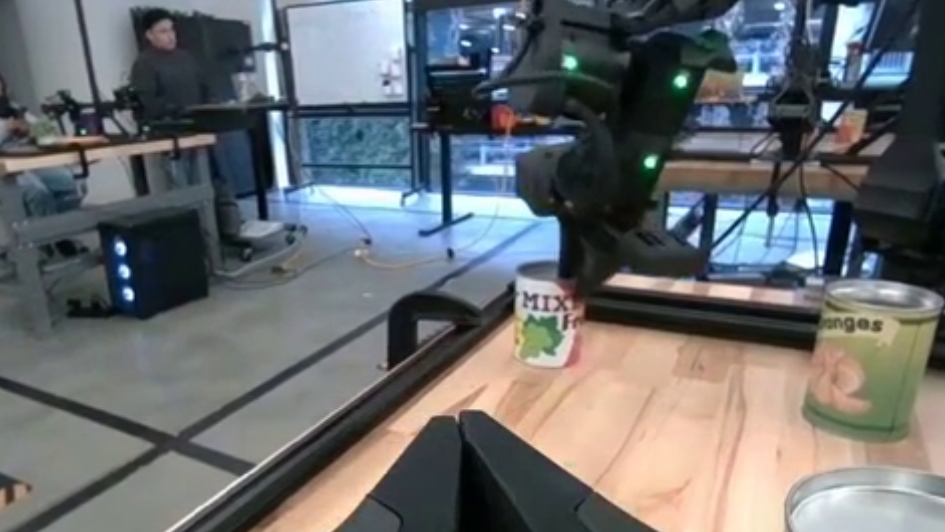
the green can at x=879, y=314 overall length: 11 centimetres.
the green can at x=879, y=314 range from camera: 43 centimetres.
